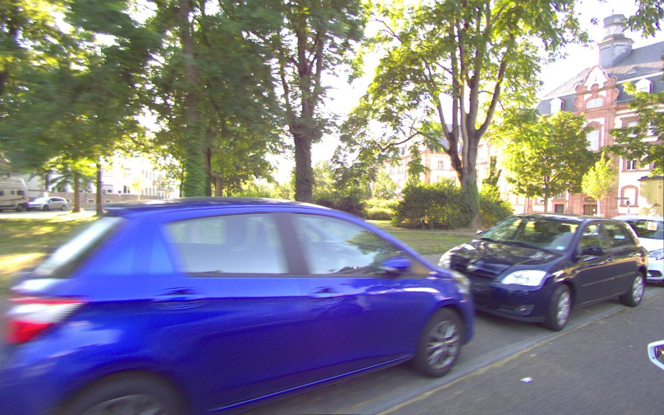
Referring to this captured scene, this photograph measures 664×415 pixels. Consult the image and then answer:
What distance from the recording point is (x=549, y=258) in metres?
4.51

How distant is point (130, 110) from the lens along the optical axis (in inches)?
281

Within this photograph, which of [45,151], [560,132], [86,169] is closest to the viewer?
[45,151]

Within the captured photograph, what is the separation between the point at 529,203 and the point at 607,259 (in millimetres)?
55334

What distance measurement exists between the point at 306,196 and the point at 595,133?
4824 centimetres

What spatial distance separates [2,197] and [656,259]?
43203 mm

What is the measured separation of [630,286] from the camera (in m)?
5.84

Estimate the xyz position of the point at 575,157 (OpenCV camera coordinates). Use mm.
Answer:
(21969, -4577, 31061)

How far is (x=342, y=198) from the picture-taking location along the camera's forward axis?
23.1 metres

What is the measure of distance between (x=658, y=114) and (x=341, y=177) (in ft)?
51.0

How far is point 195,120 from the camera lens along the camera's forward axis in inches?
300

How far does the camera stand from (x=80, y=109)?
668 centimetres

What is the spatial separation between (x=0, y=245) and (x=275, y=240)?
10460 millimetres

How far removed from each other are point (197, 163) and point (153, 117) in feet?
8.78

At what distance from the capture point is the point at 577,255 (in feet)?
15.2

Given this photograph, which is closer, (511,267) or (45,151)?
(511,267)

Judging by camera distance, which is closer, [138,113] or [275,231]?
[275,231]

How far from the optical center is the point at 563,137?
103 ft

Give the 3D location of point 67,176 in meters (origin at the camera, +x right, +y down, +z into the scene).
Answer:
(-10.61, -1.27, 13.55)

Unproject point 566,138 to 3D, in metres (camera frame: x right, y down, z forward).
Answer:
(21.49, -6.35, 31.48)

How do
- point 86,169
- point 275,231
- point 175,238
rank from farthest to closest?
point 86,169 > point 275,231 > point 175,238

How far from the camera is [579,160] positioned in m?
30.9

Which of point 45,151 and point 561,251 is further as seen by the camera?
point 45,151
